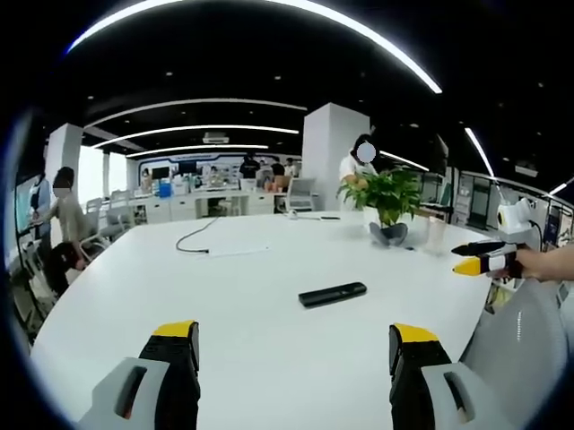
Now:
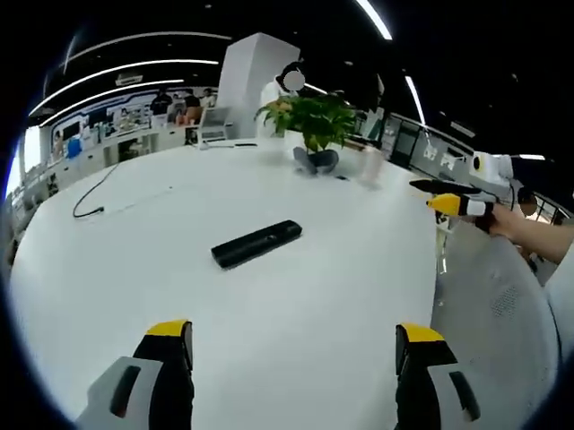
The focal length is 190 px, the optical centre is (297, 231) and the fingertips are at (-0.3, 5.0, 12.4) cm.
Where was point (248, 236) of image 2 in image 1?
[326, 289]
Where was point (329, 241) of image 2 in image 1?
[387, 299]
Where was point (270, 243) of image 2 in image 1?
[341, 296]
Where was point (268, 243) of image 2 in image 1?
[340, 296]
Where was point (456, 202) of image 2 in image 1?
[477, 263]
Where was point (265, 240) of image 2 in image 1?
[338, 294]
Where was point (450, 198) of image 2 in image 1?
[472, 261]
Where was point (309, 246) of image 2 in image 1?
[371, 302]
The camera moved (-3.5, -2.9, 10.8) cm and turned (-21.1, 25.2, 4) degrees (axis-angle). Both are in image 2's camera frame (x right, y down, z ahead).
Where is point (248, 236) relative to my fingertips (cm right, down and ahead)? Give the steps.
Match in image 1: (326, 289)
Lens distortion: too large to triangulate
Depth by eye ~ 28.1 cm
Right of the camera = (x - centre x) * depth / focal length = (248 - 297) * 28.1 / 190 = -7.2 cm
Down from the camera = (y - centre y) * depth / focal length = (236 - 231) * 28.1 / 190 = 0.7 cm
From the fingertips = (right, down, depth) - fingertips = (-7.2, 0.7, 28.1) - (-0.3, 5.0, 12.4) = (-6.9, -4.3, 15.7) cm
If I closed now, would that point be between the fingertips? no
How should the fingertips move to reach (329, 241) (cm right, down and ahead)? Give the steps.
Match in image 1: (387, 299)
Lens distortion: too large to triangulate
Depth by eye ~ 32.5 cm
Right of the camera = (x - centre x) * depth / focal length = (329 - 297) * 32.5 / 190 = 5.5 cm
Down from the camera = (y - centre y) * depth / focal length = (241 - 231) * 32.5 / 190 = 1.7 cm
From the fingertips = (right, down, depth) - fingertips = (5.5, 1.7, 32.5) - (-0.3, 5.0, 12.4) = (5.8, -3.3, 20.1) cm
If I closed now, would that point be between the fingertips? no
